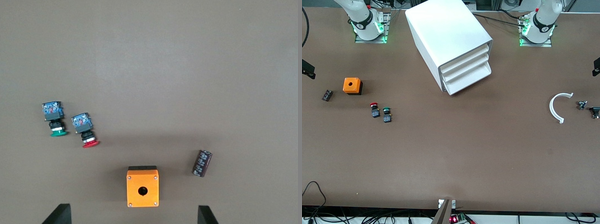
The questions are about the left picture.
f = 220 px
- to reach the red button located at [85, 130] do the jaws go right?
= no
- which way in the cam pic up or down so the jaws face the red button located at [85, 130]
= up
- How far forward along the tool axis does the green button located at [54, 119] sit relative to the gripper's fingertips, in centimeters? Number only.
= 33.4
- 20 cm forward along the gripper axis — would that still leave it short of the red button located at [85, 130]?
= yes
